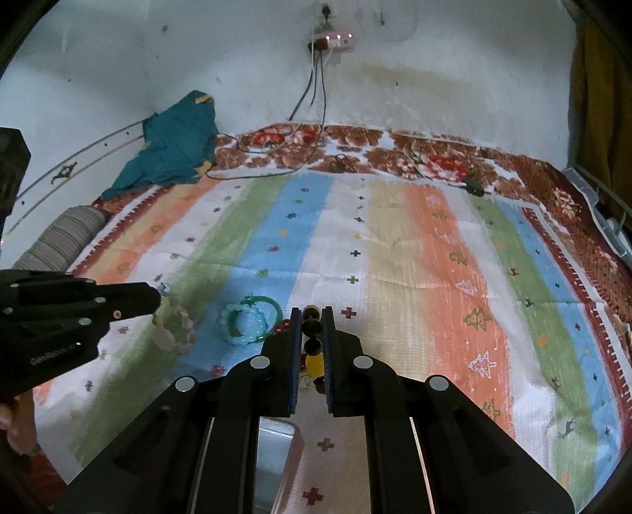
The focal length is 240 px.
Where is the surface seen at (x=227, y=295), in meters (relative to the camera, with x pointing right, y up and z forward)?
(-0.132, -0.055, 0.348)

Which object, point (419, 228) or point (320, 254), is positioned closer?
point (320, 254)

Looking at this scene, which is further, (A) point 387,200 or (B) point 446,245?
(A) point 387,200

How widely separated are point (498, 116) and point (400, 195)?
675 millimetres

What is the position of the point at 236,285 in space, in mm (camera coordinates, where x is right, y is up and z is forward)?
(-122, -42, 362)

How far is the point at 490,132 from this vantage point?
698 millimetres

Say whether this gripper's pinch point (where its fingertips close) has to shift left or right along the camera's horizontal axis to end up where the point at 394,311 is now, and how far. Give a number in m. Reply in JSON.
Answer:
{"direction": "right", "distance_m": 0.105}

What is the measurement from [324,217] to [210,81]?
0.922m

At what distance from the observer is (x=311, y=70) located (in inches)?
28.88

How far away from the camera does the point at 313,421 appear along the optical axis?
209mm

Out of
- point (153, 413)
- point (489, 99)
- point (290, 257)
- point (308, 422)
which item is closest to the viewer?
point (153, 413)

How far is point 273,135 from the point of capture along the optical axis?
894mm

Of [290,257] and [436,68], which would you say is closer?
[290,257]

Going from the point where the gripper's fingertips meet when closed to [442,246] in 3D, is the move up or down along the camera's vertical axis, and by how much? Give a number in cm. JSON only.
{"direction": "up", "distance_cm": 6.0}

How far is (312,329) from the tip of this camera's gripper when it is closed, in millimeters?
13

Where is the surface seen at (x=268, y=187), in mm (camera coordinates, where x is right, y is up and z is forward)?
(-125, 188, 618)

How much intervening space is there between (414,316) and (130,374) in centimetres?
39.1

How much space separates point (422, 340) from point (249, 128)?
3.413 ft

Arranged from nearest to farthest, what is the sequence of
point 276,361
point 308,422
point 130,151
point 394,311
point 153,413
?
1. point 153,413
2. point 276,361
3. point 308,422
4. point 394,311
5. point 130,151

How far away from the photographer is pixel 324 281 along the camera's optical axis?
0.360m

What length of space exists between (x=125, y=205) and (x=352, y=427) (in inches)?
33.92

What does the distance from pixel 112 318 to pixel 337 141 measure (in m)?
0.888

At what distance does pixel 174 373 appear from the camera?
9.50 inches

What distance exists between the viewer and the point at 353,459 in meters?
0.172

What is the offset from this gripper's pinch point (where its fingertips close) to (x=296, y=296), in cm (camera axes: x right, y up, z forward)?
(-2.8, -1.7, 21.1)

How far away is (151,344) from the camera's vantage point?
0.880 ft

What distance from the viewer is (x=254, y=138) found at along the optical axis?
89.2 centimetres
